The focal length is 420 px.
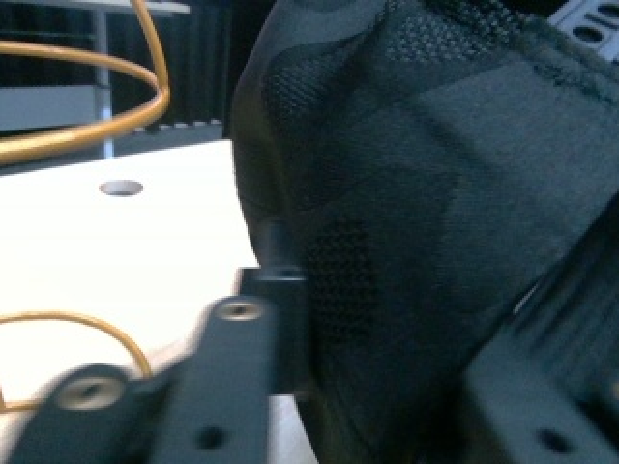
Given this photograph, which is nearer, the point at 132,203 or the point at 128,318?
the point at 128,318

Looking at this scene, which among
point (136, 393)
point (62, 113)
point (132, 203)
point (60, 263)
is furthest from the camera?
point (62, 113)

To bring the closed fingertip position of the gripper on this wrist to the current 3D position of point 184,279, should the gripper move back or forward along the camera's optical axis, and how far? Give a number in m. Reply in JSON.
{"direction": "forward", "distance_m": 0.241}

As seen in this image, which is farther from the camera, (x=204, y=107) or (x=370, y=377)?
(x=204, y=107)

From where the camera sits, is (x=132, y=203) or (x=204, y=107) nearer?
(x=132, y=203)

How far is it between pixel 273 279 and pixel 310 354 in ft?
0.057

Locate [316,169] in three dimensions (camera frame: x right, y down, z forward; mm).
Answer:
(1, -13, 87)

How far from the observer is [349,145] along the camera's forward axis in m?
0.082

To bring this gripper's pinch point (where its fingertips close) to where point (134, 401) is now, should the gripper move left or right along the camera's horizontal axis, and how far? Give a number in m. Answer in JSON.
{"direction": "left", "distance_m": 0.027}

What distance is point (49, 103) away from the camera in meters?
1.556

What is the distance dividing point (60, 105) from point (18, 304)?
1607mm

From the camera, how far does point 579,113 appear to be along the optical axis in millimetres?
67

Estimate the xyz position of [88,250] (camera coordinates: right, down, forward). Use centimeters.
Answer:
(-19.8, 1.6, 36.3)

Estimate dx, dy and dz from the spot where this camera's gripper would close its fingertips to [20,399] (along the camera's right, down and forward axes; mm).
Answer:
(-169, 89, 116)

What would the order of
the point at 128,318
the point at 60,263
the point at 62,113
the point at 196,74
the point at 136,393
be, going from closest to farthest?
the point at 136,393 → the point at 128,318 → the point at 60,263 → the point at 62,113 → the point at 196,74

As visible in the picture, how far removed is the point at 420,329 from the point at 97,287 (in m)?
0.318

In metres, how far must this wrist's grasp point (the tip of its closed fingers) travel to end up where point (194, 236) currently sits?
0.325

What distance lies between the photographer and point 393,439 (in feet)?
0.233

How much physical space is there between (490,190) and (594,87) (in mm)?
23

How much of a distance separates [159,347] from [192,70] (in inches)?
95.05

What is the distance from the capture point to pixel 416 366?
2.68 inches

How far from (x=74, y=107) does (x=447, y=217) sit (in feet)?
6.254

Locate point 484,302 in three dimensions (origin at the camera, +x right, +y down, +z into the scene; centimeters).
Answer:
(2.5, 1.0, 6.3)

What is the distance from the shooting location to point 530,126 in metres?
0.067

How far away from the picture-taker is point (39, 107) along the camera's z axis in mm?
1541

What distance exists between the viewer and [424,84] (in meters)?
0.076

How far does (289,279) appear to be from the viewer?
0.273ft
